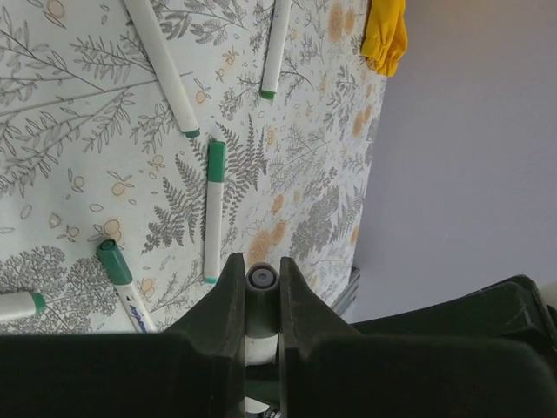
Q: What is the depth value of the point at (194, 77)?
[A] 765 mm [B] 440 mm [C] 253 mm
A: C
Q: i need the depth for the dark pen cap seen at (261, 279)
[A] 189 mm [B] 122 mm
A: B
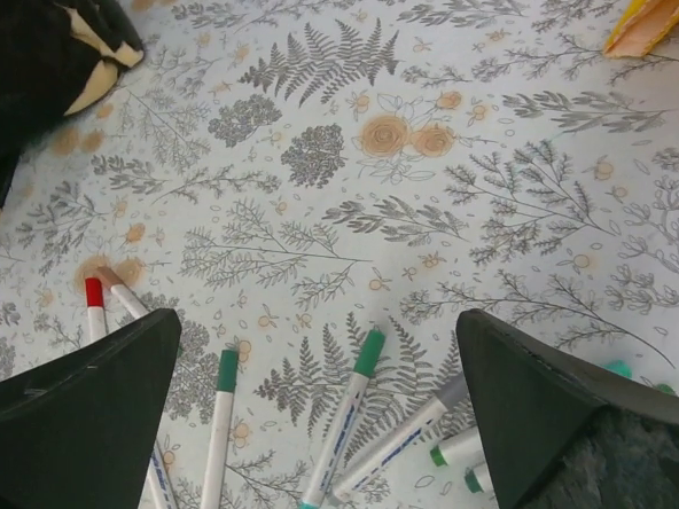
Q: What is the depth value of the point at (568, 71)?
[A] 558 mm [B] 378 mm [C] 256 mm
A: B
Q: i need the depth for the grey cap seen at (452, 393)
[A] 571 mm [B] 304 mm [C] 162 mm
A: B
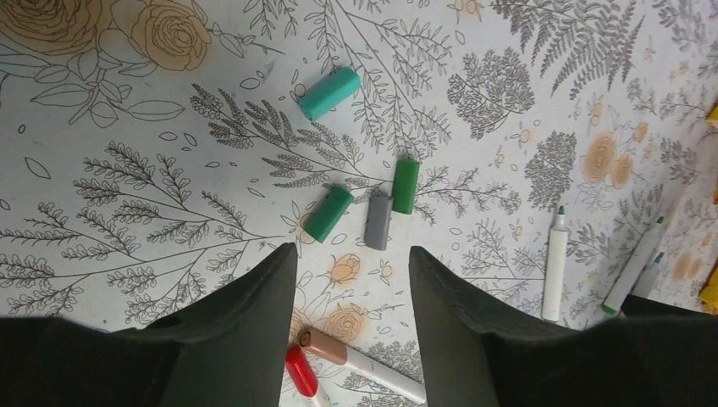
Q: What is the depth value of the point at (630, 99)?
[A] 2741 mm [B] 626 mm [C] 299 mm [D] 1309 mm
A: C
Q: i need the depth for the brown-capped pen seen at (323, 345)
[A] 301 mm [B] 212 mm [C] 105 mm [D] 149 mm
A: B
